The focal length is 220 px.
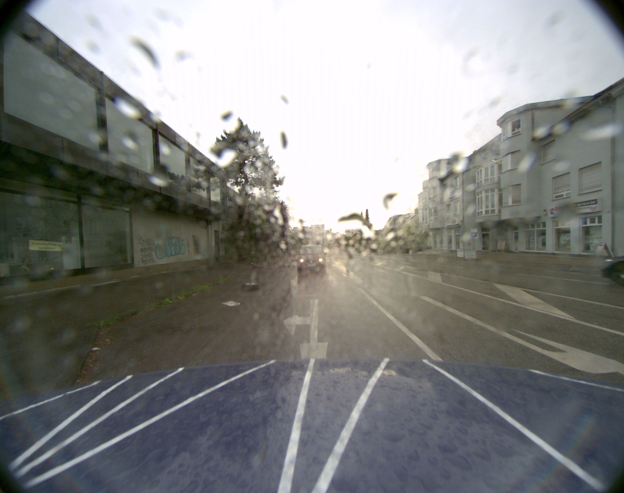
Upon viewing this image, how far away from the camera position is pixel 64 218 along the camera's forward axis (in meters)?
7.33

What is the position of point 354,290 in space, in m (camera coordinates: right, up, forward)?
(1.55, -1.54, 8.13)

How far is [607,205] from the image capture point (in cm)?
1293

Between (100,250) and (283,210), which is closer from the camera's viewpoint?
(100,250)

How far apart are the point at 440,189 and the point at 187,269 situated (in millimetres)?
30371

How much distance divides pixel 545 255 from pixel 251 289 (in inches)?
897

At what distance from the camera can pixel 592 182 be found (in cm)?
1380

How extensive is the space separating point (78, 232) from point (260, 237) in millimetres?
15772

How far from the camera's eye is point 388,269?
14104 millimetres

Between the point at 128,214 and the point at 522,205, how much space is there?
1054 inches

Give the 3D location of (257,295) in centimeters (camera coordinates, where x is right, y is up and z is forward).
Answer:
(-192, -161, 752)

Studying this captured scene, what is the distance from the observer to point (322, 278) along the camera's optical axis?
37.5 feet

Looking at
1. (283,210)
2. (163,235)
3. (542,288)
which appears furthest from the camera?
(283,210)

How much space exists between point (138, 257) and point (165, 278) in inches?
58.8

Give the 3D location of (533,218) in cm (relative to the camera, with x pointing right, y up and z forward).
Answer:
(1851, 258, 1842)

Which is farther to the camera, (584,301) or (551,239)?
(551,239)

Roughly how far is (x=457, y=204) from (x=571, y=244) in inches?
462

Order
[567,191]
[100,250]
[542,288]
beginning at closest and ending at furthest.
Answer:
[542,288] < [100,250] < [567,191]

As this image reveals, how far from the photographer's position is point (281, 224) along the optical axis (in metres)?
31.3

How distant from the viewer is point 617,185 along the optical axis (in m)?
12.4

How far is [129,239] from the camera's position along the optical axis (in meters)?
9.81

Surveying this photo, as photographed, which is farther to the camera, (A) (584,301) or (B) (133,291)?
(B) (133,291)

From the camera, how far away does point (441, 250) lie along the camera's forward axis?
3099cm
